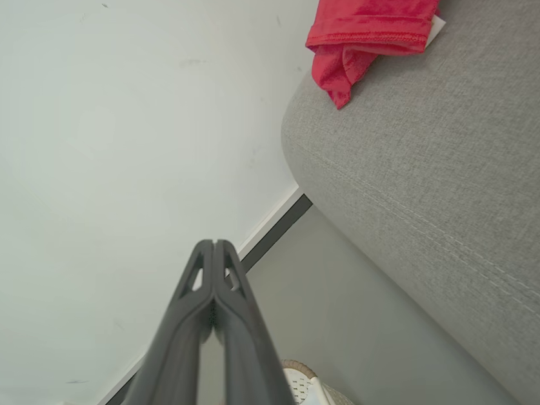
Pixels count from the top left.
Is the seat at (484, 165) out past 37 cm from the camera? Return JSON.
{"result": false}
Depth-wise, which is further back, the surface at (508, 142) or the surface at (151, 173)? Return JSON.
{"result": "surface at (151, 173)"}
Need depth of the surface at (120, 6) from the camera. Use centimetres. Return JSON.
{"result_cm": 52}
depth check: the surface at (497, 77) beyond the surface at (10, 16)? Return JSON.
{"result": false}
